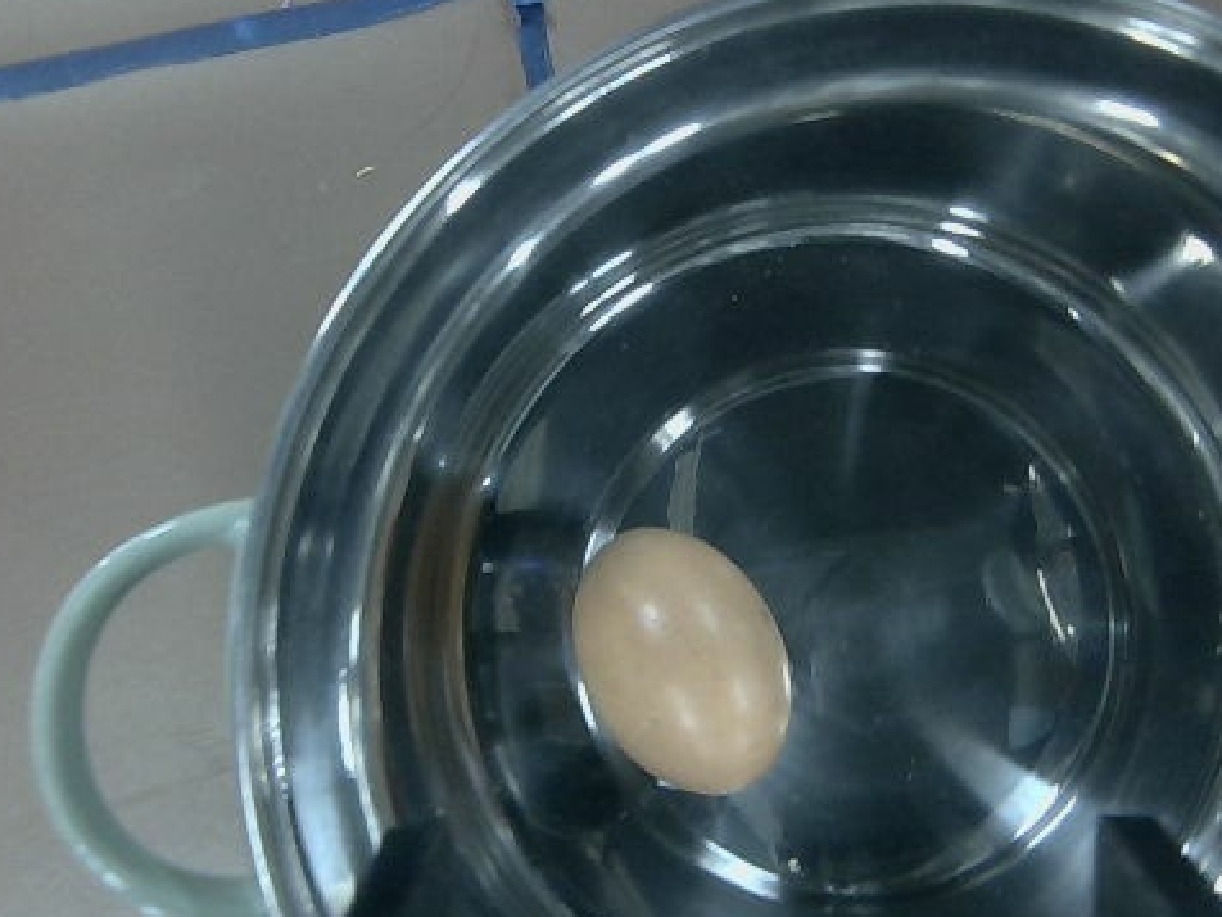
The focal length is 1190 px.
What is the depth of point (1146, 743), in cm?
28.2
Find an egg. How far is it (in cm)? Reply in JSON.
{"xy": [679, 646], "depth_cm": 25.9}
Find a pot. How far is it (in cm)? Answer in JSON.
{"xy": [987, 294], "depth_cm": 26.7}
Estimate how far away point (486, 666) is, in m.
0.255
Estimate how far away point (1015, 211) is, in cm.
24.6
